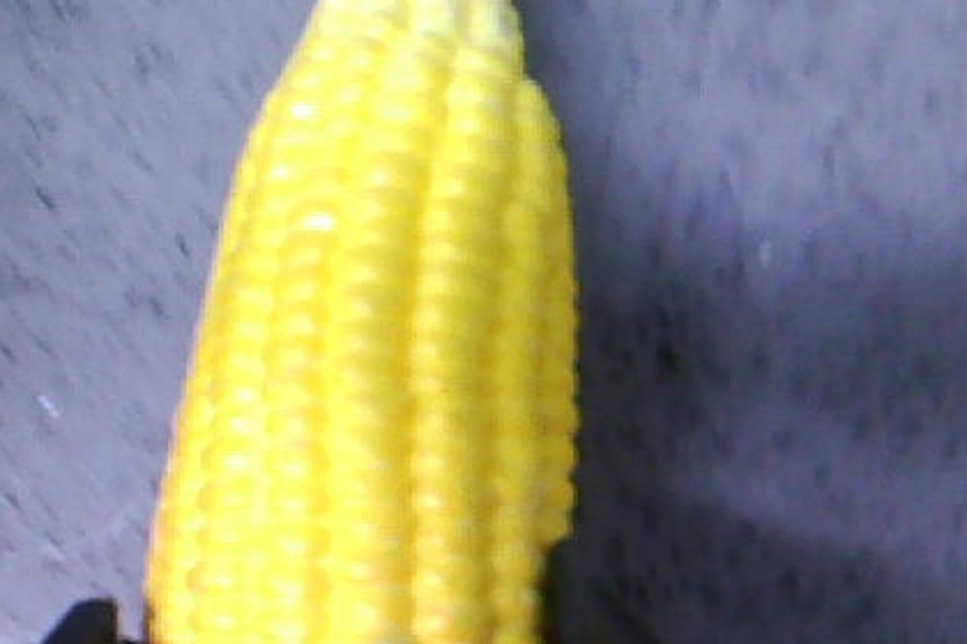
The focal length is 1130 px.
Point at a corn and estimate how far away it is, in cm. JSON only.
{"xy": [362, 509], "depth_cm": 9.9}
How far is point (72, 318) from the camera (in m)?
0.187
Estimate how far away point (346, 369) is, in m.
0.105
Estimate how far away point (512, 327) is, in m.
0.113
